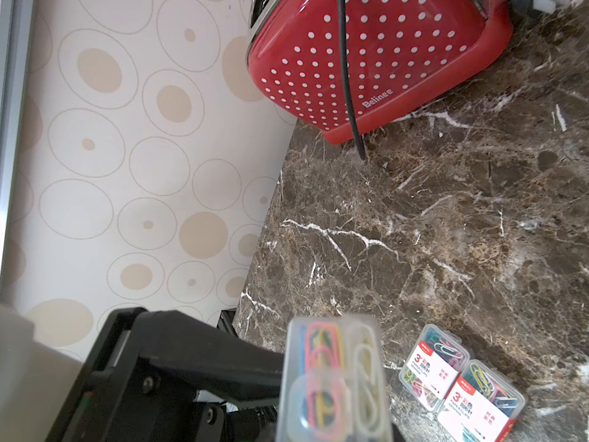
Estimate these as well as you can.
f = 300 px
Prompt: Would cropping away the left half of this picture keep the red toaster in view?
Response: Yes

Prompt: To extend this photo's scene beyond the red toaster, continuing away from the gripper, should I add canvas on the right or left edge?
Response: Right

